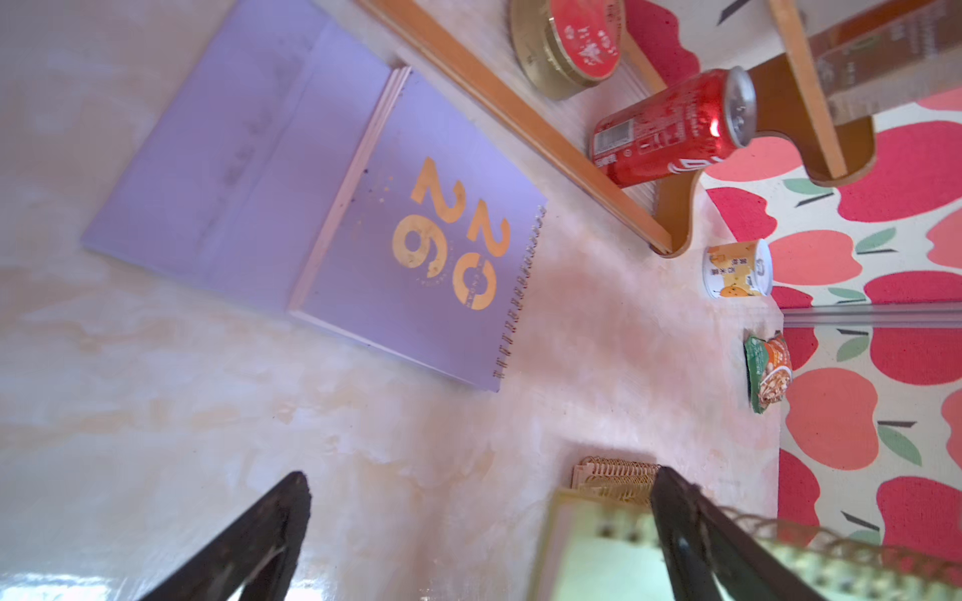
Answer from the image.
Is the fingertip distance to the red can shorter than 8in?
no
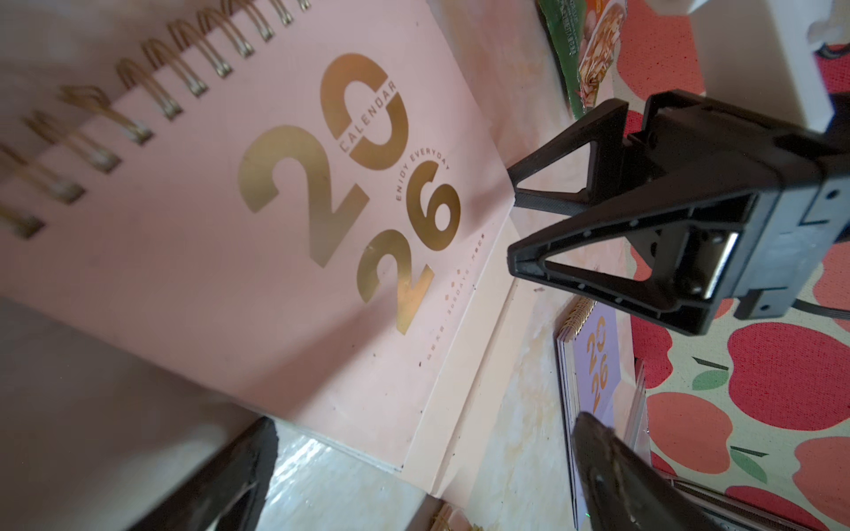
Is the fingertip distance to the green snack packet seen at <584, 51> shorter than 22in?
yes
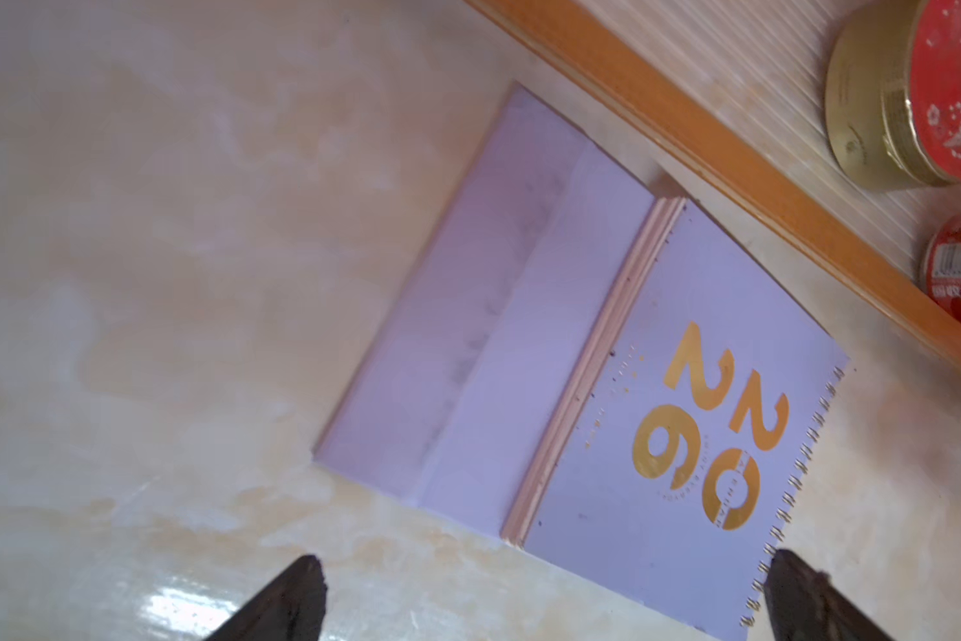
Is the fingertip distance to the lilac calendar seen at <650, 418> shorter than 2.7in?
no
